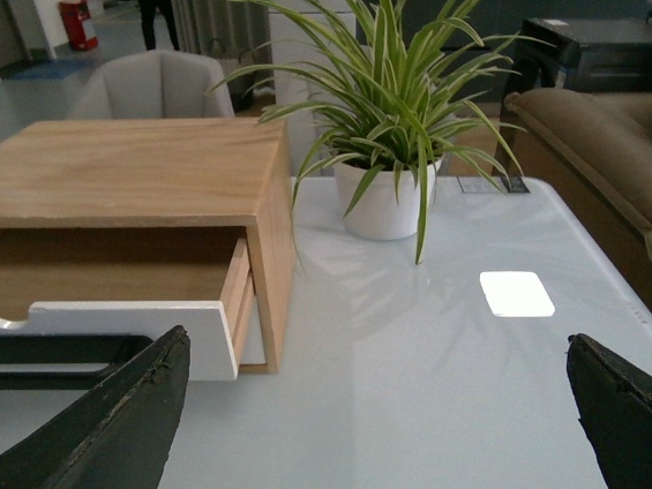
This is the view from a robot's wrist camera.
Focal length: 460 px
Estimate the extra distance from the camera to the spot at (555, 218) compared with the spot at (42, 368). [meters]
0.460 m
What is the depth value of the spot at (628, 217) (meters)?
1.027 m
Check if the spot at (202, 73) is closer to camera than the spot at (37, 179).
Nope
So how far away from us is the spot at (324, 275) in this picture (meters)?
0.673 m
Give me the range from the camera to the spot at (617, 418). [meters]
0.081 m
